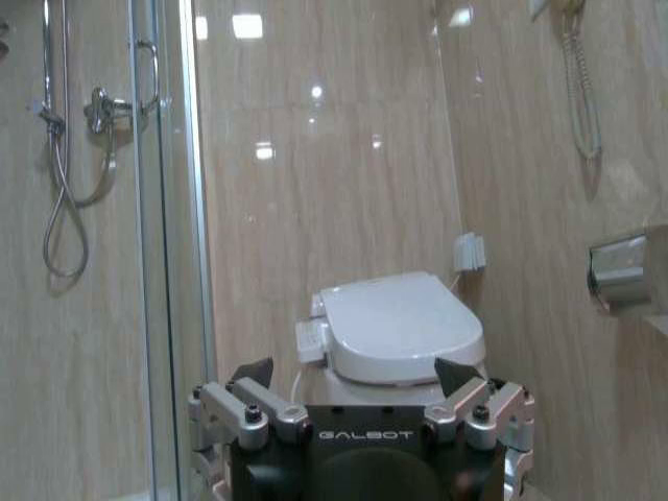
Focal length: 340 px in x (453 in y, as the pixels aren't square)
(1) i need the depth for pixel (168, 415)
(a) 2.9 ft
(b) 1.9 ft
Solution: a
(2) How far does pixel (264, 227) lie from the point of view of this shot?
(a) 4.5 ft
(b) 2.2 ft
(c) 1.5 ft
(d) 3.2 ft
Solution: a
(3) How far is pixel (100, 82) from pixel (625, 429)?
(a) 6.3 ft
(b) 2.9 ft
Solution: a
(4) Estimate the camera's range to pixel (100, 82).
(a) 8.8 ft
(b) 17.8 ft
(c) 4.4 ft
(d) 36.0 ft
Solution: c
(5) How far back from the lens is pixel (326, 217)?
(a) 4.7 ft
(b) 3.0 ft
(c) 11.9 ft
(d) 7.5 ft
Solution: a
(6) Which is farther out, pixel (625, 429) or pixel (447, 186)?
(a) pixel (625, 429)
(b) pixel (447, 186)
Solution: b
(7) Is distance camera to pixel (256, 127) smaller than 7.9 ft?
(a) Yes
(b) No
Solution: a
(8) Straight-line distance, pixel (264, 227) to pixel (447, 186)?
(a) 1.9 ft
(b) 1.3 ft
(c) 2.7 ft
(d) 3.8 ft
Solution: c
